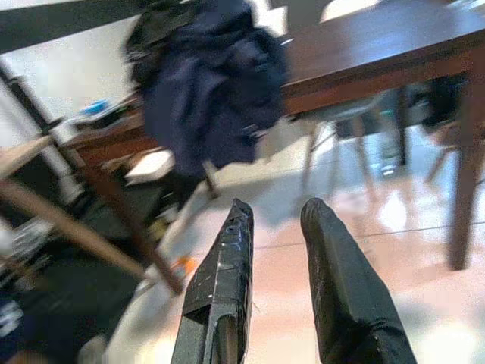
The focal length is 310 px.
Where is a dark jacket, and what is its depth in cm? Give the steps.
Pixel: (213, 98)
Edge pixels: (176, 159), (255, 28)
Apparent size = sqrt((255 - 176)^2 + (159 - 28)^2) = 153 px
Real size ≈ 28.2 cm
Distance = focal length * real size / apparent size = 310 * 28.2 / 153 = 57.1 cm
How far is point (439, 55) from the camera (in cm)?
53.5
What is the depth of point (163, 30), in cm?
55.6
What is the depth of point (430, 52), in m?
0.532
